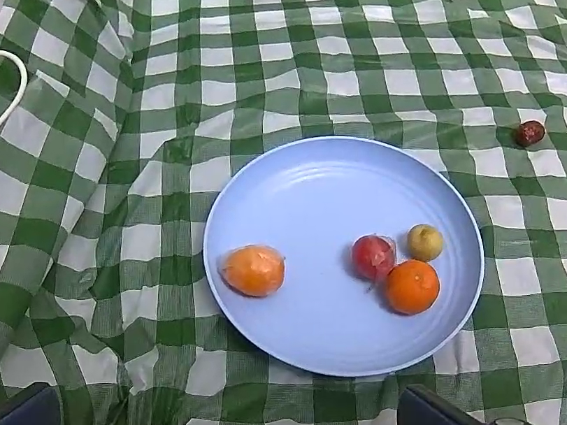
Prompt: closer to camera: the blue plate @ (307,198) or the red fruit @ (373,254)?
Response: red fruit

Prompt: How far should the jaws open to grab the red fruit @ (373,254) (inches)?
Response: 1.2

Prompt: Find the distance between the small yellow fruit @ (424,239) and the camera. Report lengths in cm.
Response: 35.5

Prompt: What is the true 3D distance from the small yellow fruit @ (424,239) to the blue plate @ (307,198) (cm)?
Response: 9.6

